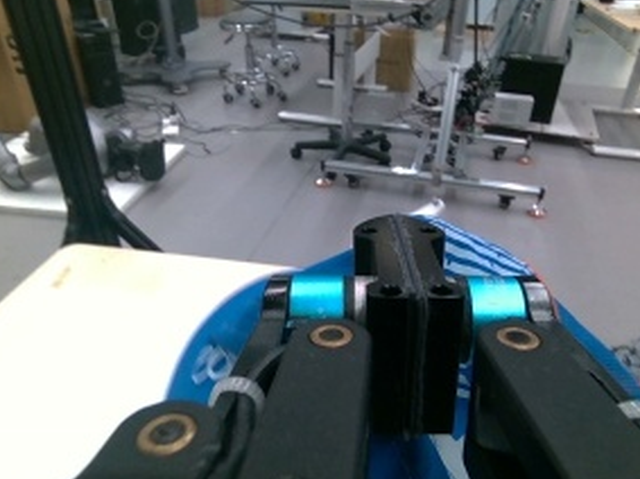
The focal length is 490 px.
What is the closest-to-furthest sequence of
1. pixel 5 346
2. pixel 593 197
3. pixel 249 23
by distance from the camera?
pixel 5 346, pixel 593 197, pixel 249 23

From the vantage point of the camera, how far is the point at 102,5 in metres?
3.65

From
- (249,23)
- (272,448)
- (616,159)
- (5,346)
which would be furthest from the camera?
(249,23)

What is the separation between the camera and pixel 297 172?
7.666 ft

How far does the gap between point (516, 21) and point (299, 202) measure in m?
1.78

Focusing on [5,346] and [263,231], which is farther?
[263,231]

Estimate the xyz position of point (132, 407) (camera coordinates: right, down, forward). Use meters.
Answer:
(-0.172, 0.155, 0.460)

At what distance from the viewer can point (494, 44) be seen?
9.433 feet

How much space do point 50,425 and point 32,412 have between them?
0.03 m

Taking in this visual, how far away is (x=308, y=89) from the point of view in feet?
11.28

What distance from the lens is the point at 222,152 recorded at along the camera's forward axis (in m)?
2.52

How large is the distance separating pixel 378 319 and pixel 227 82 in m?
3.54

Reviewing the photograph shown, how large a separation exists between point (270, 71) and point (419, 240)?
12.198 feet

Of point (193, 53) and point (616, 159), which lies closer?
point (616, 159)

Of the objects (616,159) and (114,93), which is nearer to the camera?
(616,159)

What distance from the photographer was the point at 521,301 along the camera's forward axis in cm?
8.8

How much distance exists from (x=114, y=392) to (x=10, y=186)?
2004 mm

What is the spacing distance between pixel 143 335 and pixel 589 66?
4180 mm

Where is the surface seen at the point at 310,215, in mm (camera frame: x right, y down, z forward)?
(-33, -97, 1997)

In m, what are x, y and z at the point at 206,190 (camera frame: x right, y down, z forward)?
(-0.491, -0.213, 2.175)

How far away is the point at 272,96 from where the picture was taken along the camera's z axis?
330.1 centimetres

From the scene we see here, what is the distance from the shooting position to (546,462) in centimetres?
5.2

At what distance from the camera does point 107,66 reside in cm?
307.4
